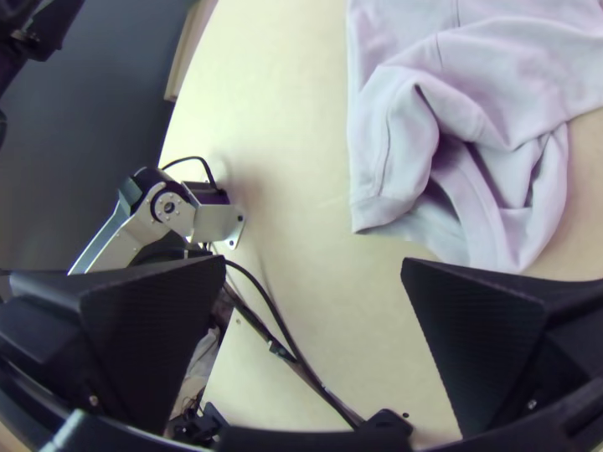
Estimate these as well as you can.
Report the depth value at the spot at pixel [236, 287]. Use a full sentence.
Seen from the camera, the spot at pixel [236, 287] lies at a depth of 38.7 centimeters.
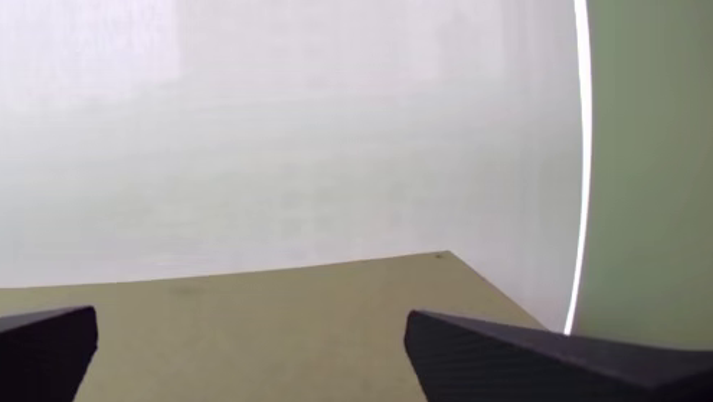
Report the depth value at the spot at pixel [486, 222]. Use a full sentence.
Seen from the camera, the spot at pixel [486, 222] lies at a depth of 66.4 centimeters.
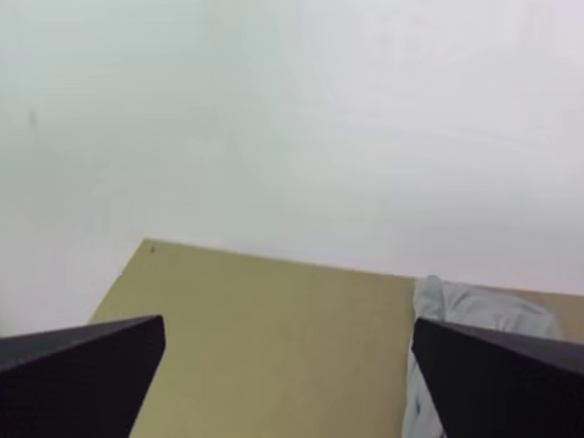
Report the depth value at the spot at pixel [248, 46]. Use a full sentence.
Seen from the camera, the spot at pixel [248, 46] lies at a depth of 48.0 centimeters.
